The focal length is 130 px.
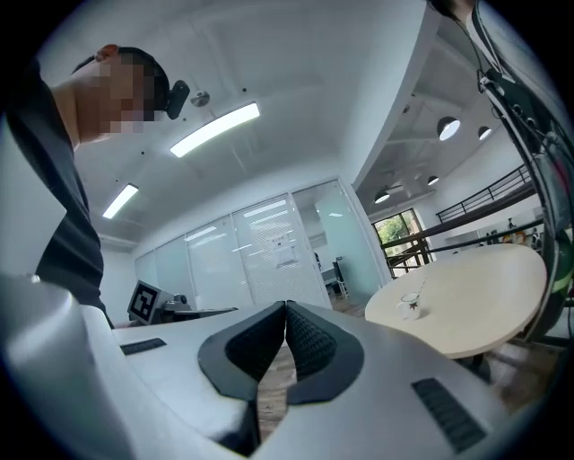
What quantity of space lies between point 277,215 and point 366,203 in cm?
388.5

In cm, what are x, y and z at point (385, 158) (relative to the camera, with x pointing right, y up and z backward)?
(335.2, 251.2, -371.6)

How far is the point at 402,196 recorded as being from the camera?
173.11 inches

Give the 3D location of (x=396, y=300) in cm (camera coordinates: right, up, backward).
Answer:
(63.9, -39.8, -61.4)

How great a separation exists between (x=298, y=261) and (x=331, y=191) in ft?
4.885

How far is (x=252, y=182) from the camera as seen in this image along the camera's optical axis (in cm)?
244.3

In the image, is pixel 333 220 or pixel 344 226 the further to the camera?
pixel 333 220

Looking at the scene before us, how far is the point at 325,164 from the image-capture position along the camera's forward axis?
2360 mm

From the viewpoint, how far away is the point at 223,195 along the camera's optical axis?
246.4 centimetres

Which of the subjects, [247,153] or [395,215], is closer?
[247,153]

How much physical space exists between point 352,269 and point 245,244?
6.761 feet

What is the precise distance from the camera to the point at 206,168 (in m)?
2.521

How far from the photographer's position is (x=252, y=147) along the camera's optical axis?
97.34 inches

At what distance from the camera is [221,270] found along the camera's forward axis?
213.9cm

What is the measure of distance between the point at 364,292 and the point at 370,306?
1.908 m

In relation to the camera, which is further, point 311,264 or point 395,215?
point 395,215

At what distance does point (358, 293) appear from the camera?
240.1cm
